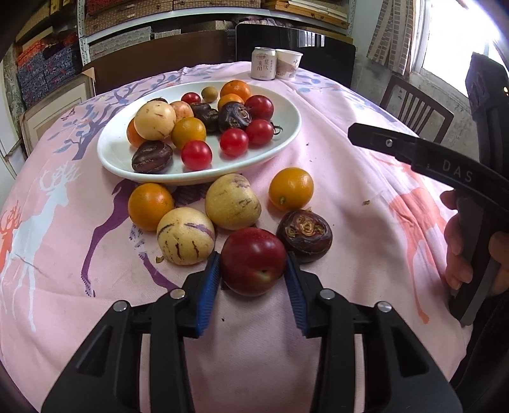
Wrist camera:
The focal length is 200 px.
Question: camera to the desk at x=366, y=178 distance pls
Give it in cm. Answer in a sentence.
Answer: The desk at x=366, y=178 has a depth from the camera of 18.5 centimeters.

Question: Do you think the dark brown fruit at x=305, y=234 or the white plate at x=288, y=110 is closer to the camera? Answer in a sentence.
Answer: In the comparison between the dark brown fruit at x=305, y=234 and the white plate at x=288, y=110, the closer to the camera is the dark brown fruit.

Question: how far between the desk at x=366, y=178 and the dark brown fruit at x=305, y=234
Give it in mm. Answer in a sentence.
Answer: The desk at x=366, y=178 and the dark brown fruit at x=305, y=234 sit about 116 millimeters from each other.

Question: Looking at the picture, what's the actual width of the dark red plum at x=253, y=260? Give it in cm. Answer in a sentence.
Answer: The dark red plum at x=253, y=260 is roughly 3.7 centimeters across.

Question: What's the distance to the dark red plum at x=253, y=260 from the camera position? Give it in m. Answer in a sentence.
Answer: The distance between the lens and the dark red plum at x=253, y=260 is 0.101 meters.

